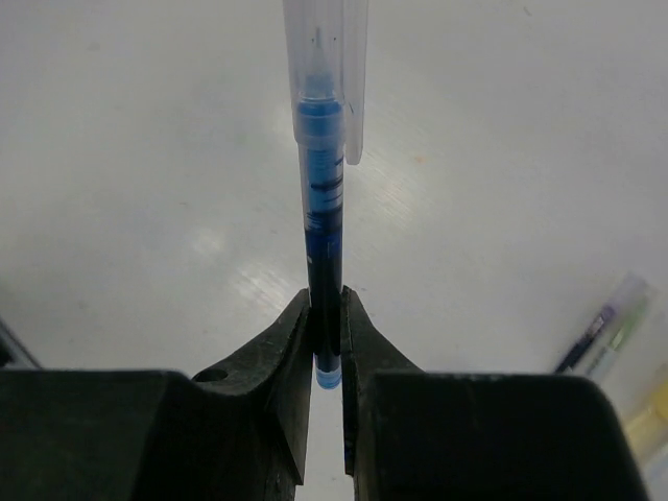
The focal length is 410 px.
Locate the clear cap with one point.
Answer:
(329, 63)

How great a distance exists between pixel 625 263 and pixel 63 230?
53.4cm

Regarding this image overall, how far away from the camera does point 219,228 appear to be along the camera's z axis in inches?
15.44

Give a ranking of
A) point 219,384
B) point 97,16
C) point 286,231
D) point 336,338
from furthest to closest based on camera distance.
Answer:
point 97,16
point 286,231
point 336,338
point 219,384

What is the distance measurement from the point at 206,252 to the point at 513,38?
32.9cm

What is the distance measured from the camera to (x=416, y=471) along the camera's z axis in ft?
0.099

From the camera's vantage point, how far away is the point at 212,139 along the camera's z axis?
1.315 feet

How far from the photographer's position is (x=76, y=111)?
0.448 m

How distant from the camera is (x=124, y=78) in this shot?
434 millimetres

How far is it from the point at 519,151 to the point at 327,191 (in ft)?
0.915

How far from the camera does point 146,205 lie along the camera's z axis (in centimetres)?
41.6

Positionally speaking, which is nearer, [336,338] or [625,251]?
[336,338]

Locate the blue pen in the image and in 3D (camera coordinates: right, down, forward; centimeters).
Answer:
[321, 240], at (-0.5, -0.2, 10.6)

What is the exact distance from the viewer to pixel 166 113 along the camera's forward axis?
0.417 m

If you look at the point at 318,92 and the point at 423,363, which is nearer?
the point at 318,92

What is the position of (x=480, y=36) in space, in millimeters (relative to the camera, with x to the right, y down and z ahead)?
(116, -178, 341)

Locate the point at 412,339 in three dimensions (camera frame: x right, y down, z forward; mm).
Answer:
(58, 75, 340)

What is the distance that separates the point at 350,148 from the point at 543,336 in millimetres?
221

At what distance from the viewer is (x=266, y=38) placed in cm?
39.3
